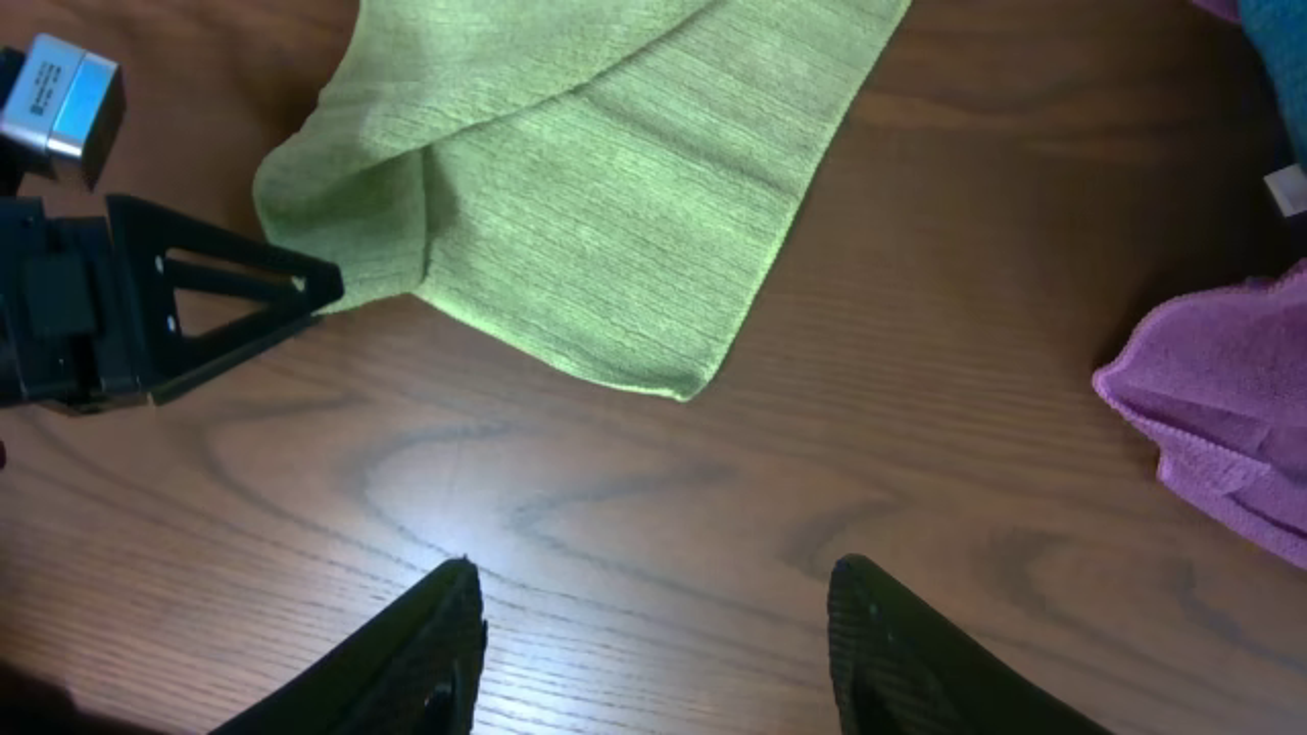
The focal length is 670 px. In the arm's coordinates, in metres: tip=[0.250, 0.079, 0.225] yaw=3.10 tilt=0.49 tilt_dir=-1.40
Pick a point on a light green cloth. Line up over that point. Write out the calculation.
Light green cloth: pixel (546, 164)
Spot straight below the gripper: (701, 461)
Offset right in the image ≈ -0.080 m
Offset up in the image ≈ 0.151 m
Image right, in the arm's axes = (cos(yaw), sin(yaw)) = (cos(3.10), sin(3.10)) = (-0.999, 0.042)
Image up, in the arm's axes = (-sin(yaw), cos(yaw)) = (-0.042, -0.999)
Move = offset right × image right + offset up × image up = -0.080 × (-0.999, 0.042) + 0.151 × (-0.042, -0.999) = (0.074, -0.154) m
Target = tip + move = (0.250, 0.079) + (0.074, -0.154) = (0.324, -0.075) m
Length of the move = √(0.074² + (-0.154)²) = 0.171 m
Lined up to begin with (within 0.02 m)? 0.171 ≥ 0.02, so no
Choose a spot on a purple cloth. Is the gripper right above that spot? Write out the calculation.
Purple cloth: pixel (1205, 380)
Spot straight below the gripper: (701, 461)
Offset right in the image ≈ 0.213 m
Offset up in the image ≈ 0.041 m
Image right, in the arm's axes = (cos(yaw), sin(yaw)) = (cos(3.10), sin(3.10)) = (-0.999, 0.042)
Image up, in the arm's axes = (-sin(yaw), cos(yaw)) = (-0.042, -0.999)
Move = offset right × image right + offset up × image up = 0.213 × (-0.999, 0.042) + 0.041 × (-0.042, -0.999) = (-0.215, -0.032) m
Target = tip + move = (0.250, 0.079) + (-0.215, -0.032) = (0.035, 0.047) m
Length of the move = √((-0.215)² + (-0.032)²) = 0.217 m
Lined up (within 0.02 m)? 0.217 ≥ 0.02, so no
